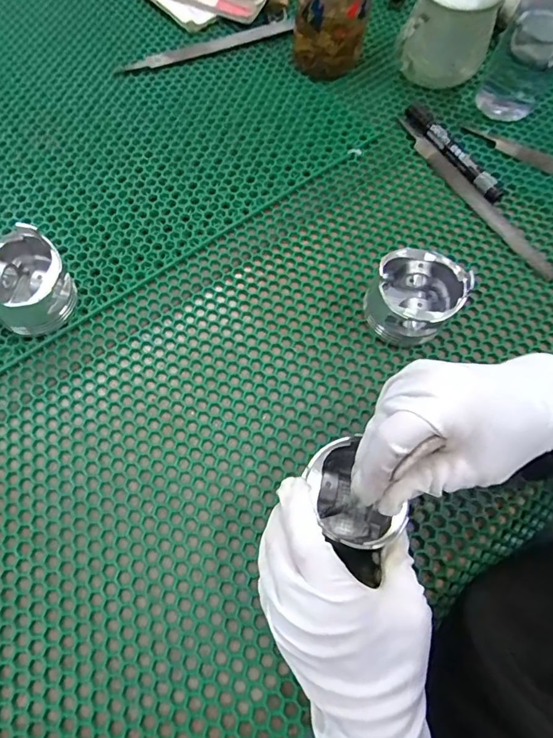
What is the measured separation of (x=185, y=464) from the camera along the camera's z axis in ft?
1.120

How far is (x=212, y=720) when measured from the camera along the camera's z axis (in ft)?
0.894

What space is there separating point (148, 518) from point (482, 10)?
57.6cm

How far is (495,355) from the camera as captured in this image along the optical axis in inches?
16.06

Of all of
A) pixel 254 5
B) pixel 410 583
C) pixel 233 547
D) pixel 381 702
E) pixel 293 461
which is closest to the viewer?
pixel 381 702

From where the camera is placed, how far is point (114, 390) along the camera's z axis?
1.180 ft

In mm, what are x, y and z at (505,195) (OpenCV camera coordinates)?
(232, -177, 485)

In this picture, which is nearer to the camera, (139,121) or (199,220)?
(199,220)

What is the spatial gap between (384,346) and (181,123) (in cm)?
33.1

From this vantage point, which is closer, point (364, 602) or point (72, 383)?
point (364, 602)

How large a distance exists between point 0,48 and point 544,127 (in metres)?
0.640

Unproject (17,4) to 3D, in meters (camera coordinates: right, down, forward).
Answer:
(-0.341, -0.473, 0.564)

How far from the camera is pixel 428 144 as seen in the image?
0.495 metres

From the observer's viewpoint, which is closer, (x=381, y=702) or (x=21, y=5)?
(x=381, y=702)

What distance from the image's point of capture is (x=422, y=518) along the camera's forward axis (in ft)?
1.109

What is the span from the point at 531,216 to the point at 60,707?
58.4 centimetres

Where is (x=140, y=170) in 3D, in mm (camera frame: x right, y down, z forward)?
(-145, -206, 455)

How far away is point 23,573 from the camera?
0.295 m

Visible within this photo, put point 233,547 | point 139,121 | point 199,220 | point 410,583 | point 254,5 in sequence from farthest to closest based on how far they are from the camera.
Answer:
1. point 254,5
2. point 139,121
3. point 199,220
4. point 233,547
5. point 410,583

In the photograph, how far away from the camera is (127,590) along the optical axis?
0.298 metres

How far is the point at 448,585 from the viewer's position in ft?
1.071

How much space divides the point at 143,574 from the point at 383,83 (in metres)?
0.579

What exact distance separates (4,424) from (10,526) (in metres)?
0.082
